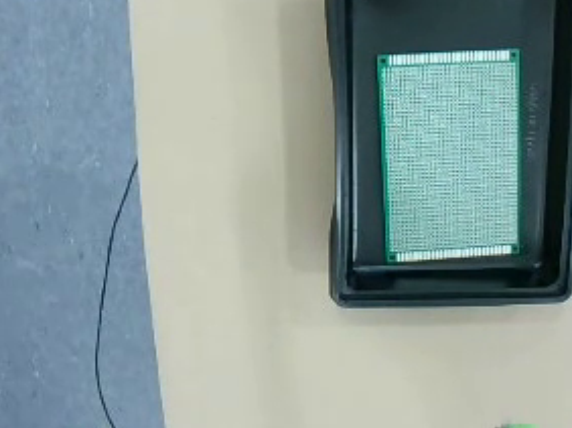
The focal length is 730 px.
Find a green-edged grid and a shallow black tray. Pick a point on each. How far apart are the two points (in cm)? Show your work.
Green-edged grid: at (451, 102), depth ≈ 39.7 cm
Shallow black tray: at (392, 1), depth ≈ 38.1 cm
Gap across the image ≈ 6.3 cm
Depth gap = 39.7 - 38.1 = 1.6 cm
Straight-line distance = √(gap across the image² + depth gap²) = √(6.3² + 1.6²) = 6.5 cm
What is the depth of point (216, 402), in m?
0.453
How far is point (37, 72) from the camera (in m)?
1.233
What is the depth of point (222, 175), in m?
0.412
